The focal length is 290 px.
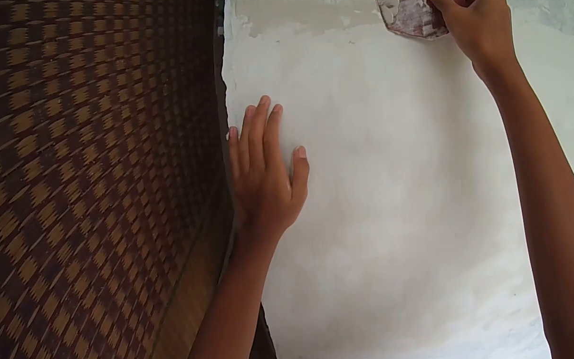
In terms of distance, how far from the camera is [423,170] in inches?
13.89

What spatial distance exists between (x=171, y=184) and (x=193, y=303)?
17.6cm

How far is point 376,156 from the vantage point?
0.354m

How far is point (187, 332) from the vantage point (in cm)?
36.2

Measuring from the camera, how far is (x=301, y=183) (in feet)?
1.170

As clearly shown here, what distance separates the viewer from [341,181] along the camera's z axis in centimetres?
37.5

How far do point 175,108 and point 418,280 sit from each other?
1.523 feet

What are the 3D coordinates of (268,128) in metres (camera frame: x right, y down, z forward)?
(-0.022, -0.060, 0.337)

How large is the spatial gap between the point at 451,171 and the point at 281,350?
0.474 meters

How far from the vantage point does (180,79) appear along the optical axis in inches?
16.00

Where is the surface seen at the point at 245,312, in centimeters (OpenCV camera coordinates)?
(-5.7, 15.9, 33.0)

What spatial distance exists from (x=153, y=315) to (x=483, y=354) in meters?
0.728

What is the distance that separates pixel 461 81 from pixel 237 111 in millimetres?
279

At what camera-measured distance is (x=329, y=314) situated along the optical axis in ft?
1.540

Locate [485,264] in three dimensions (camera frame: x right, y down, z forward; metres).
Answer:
(0.329, 0.136, 0.391)

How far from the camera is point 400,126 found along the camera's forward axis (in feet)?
1.102

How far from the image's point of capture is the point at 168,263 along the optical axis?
351 millimetres
